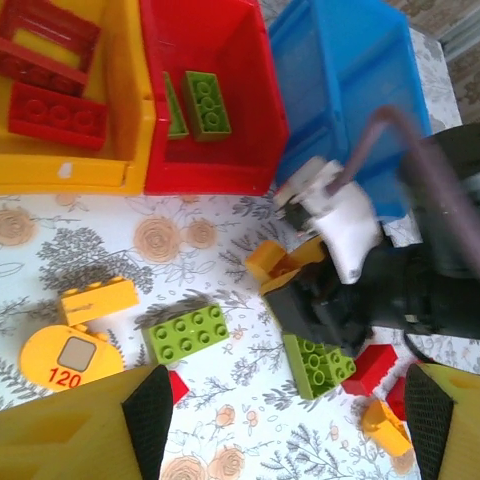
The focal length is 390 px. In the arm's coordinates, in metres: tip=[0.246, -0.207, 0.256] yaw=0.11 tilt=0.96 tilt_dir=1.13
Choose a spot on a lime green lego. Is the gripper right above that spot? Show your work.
Lime green lego: pixel (195, 330)
Where the gripper would land: (87, 378)
Offset right in the picture ~ 0.072 m
Offset up in the picture ~ 0.035 m
Picture right, in the arm's axes = (cos(yaw), sin(yaw)) = (cos(0.11), sin(0.11)) = (0.994, 0.110)
Picture up, in the arm's axes = (-sin(yaw), cos(yaw)) = (-0.110, 0.994)
Move = offset right * picture right + offset up * picture up = 0.072 * (0.994, 0.110) + 0.035 * (-0.110, 0.994) = (0.068, 0.043) m
Goal = tip + move = (0.246, -0.207) + (0.068, 0.043) = (0.314, -0.164) m
Length of the move = sqrt(0.068**2 + 0.043**2) = 0.080 m
Lined up (within 0.02 m)? 0.080 >= 0.02, so no
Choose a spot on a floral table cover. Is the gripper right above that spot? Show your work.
Floral table cover: pixel (27, 247)
Where the gripper would land: (87, 378)
Offset right in the picture ~ -0.052 m
Offset up in the picture ~ 0.090 m
Picture right, in the arm's axes = (cos(yaw), sin(yaw)) = (cos(0.11), sin(0.11)) = (0.994, 0.110)
Picture up, in the arm's axes = (-sin(yaw), cos(yaw)) = (-0.110, 0.994)
Move = offset right * picture right + offset up * picture up = -0.052 * (0.994, 0.110) + 0.090 * (-0.110, 0.994) = (-0.062, 0.084) m
Goal = tip + move = (0.246, -0.207) + (-0.062, 0.084) = (0.184, -0.123) m
Length of the move = sqrt((-0.062)**2 + 0.084**2) = 0.104 m
Lined up (within 0.02 m)? 0.104 >= 0.02, so no
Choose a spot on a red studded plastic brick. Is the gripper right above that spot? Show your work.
Red studded plastic brick: pixel (42, 114)
Where the gripper would land: (87, 378)
Offset right in the picture ~ -0.060 m
Offset up in the picture ~ 0.183 m
Picture right, in the arm's axes = (cos(yaw), sin(yaw)) = (cos(0.11), sin(0.11)) = (0.994, 0.110)
Picture up, in the arm's axes = (-sin(yaw), cos(yaw)) = (-0.110, 0.994)
Move = offset right * picture right + offset up * picture up = -0.060 * (0.994, 0.110) + 0.183 * (-0.110, 0.994) = (-0.080, 0.175) m
Goal = tip + move = (0.246, -0.207) + (-0.080, 0.175) = (0.166, -0.032) m
Length of the move = sqrt((-0.080)**2 + 0.175**2) = 0.192 m
Lined up (within 0.02 m)? 0.192 >= 0.02, so no
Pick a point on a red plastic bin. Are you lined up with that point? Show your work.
Red plastic bin: pixel (218, 37)
Where the gripper would land: (87, 378)
Offset right in the picture ~ 0.072 m
Offset up in the picture ~ 0.326 m
Picture right, in the arm's axes = (cos(yaw), sin(yaw)) = (cos(0.11), sin(0.11)) = (0.994, 0.110)
Picture up, in the arm's axes = (-sin(yaw), cos(yaw)) = (-0.110, 0.994)
Move = offset right * picture right + offset up * picture up = 0.072 * (0.994, 0.110) + 0.326 * (-0.110, 0.994) = (0.036, 0.332) m
Goal = tip + move = (0.246, -0.207) + (0.036, 0.332) = (0.282, 0.125) m
Length of the move = sqrt(0.036**2 + 0.332**2) = 0.334 m
Lined up (within 0.02 m)? 0.334 >= 0.02, so no
